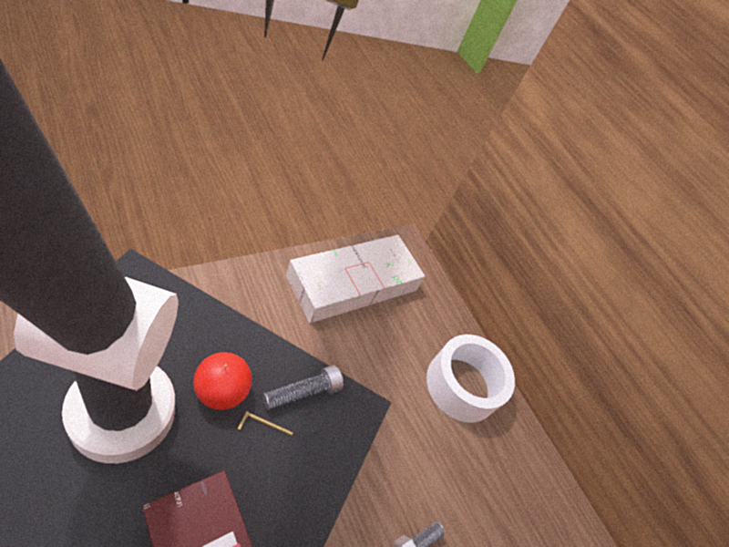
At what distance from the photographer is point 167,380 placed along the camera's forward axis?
0.534m

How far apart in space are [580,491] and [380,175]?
1.857 meters

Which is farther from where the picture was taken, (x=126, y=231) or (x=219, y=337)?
(x=126, y=231)

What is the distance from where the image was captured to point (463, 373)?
27.16 inches

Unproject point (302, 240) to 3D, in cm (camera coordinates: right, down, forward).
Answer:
(-24.3, -12.9, 197.0)

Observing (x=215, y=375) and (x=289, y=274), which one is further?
(x=289, y=274)

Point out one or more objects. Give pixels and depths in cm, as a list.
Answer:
- bolt [422,537]: 53.0 cm
- hex key [262,421]: 56.9 cm
- box [353,277]: 68.4 cm

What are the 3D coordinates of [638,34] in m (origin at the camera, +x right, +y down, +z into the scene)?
(0.288, -0.251, 0.532)

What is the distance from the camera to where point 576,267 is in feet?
2.157

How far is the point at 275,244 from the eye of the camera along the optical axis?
1.920 metres

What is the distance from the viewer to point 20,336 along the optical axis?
35.1 cm

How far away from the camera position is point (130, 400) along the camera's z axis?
0.450m

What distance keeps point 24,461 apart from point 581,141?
692 mm

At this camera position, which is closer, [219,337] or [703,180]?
[703,180]

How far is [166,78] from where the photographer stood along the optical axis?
7.549 ft

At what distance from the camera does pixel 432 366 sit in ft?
2.169

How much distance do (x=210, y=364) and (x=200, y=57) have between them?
233.0cm

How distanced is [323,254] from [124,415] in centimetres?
32.0
